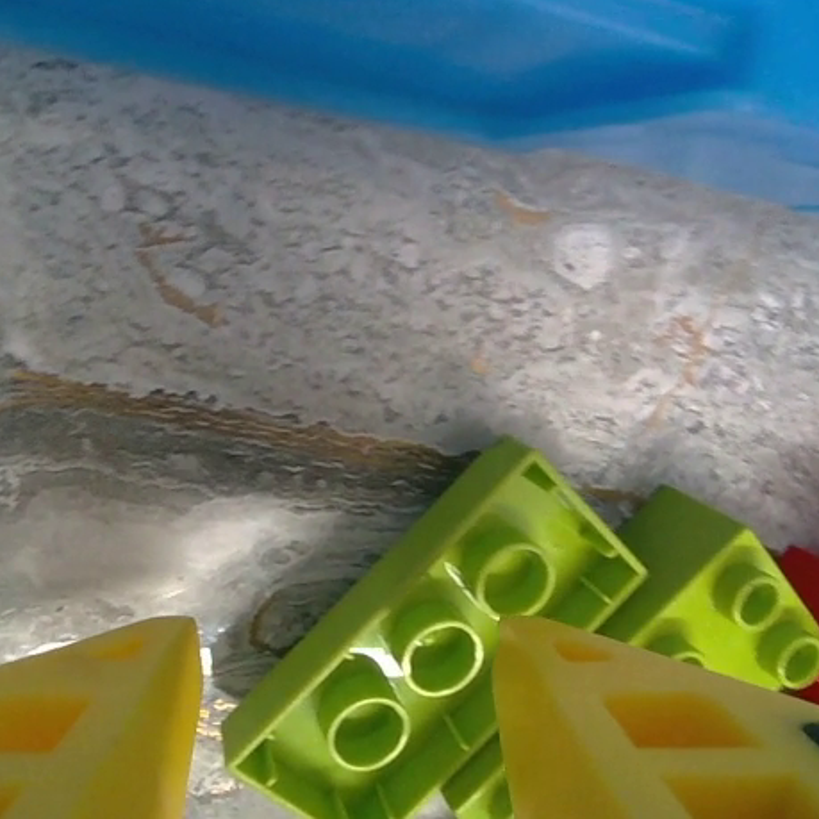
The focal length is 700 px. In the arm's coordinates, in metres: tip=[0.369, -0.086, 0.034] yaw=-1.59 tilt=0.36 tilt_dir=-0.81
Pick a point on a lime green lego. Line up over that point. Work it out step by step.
Lime green lego: at (377, 707)
Where the gripper would land: (328, 615)
Error right in the picture: about 0.007 m
Error up in the picture: about -0.016 m
Picture right, in the arm's axes = (cos(yaw), sin(yaw)) = (cos(-1.59), sin(-1.59)) = (-0.019, -1.000)
Picture up, in the arm's axes = (-sin(yaw), cos(yaw)) = (1.000, -0.019)
Move = error right * picture right + error up * picture up = 0.007 * (-0.019, -1.000) + (-0.016) * (1.000, -0.019) = (-0.016, -0.007) m
Goal = tip + move = (0.369, -0.086) + (-0.016, -0.007) = (0.353, -0.093) m
Length of the move = sqrt((-0.016)^2 + (-0.007)^2) = 0.017 m
Lined up before the move (within 0.02 m)? 0.017 < 0.02, so yes
